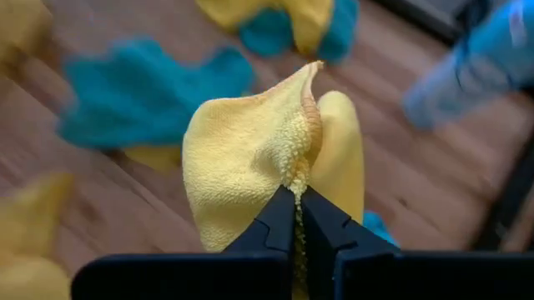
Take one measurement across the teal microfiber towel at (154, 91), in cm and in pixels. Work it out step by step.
Actual size ≈ 21.2 cm
Opposite edges: (76, 96), (250, 87)
Apparent size = sqrt((250 - 76)^2 + (96 - 87)^2) = 174 px
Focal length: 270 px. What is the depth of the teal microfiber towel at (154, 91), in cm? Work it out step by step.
Distance = focal length * actual size / apparent size = 270 * 21.2 / 174 = 32.9 cm
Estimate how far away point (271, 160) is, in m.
0.117
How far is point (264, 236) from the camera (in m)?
0.065
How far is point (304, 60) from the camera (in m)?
0.385
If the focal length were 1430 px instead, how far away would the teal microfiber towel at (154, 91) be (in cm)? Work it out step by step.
Distance = focal length * actual size / apparent size = 1430 * 21.2 / 174 = 174.2 cm
